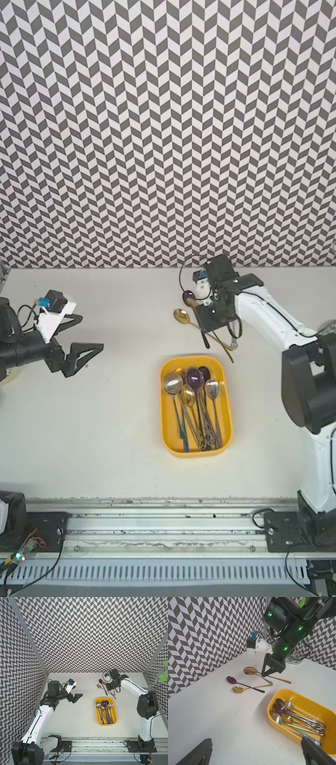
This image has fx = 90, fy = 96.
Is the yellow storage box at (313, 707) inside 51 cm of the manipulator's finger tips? Yes.
